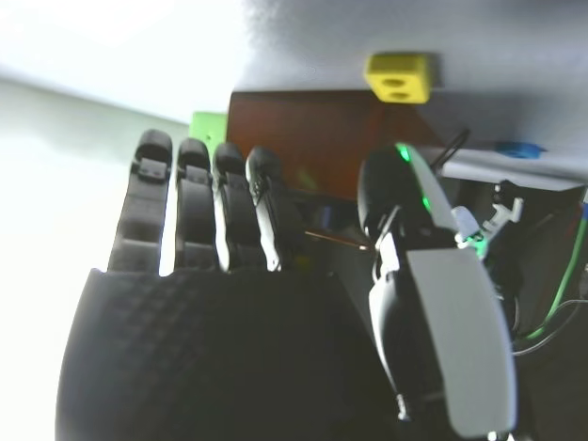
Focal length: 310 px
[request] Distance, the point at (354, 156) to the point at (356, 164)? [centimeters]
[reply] 0.5cm.
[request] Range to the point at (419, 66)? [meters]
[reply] 0.131m.
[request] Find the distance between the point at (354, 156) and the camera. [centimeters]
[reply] 19.3cm.
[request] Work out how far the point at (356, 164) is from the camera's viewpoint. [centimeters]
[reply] 19.3cm.
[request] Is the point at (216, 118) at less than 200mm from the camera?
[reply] No.
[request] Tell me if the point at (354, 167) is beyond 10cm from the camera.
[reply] Yes.
